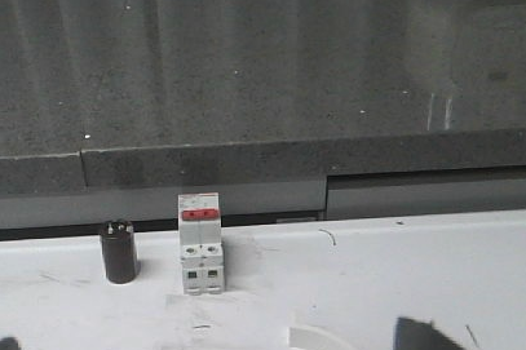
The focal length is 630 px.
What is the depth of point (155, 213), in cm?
62.1
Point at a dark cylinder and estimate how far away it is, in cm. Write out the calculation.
Position in the image: (116, 235)
Endpoints: (115, 221), (122, 283)
Size in pixels = sqrt((122 - 115)^2 + (283 - 221)^2) = 62 px
Real size ≈ 5.7 cm
Distance from the camera = focal length * real size / size in pixels = 630 * 5.7 / 62 = 57.9 cm
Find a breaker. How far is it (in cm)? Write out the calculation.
Position in the image: (199, 216)
Endpoints: (198, 193), (203, 293)
Size in pixels = sqrt((203 - 198)^2 + (293 - 193)^2) = 100 px
Real size ≈ 8.5 cm
Distance from the camera = focal length * real size / size in pixels = 630 * 8.5 / 100 = 53.5 cm
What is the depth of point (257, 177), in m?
0.587
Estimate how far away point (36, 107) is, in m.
0.653
